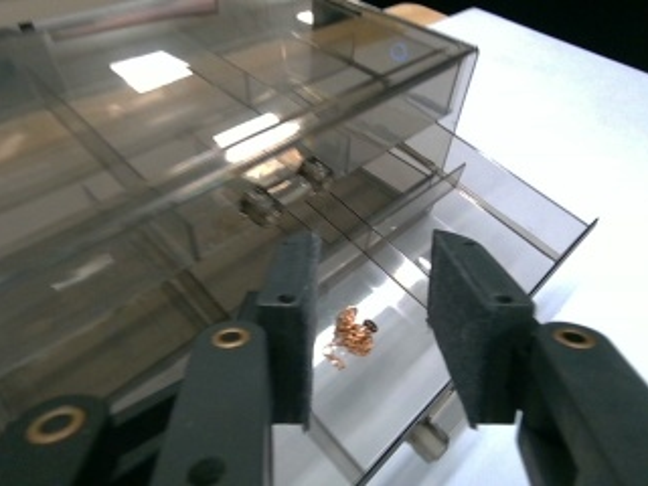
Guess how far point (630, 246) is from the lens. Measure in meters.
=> 0.264 m
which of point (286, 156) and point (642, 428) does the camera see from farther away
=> point (286, 156)
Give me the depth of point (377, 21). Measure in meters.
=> 0.215 m
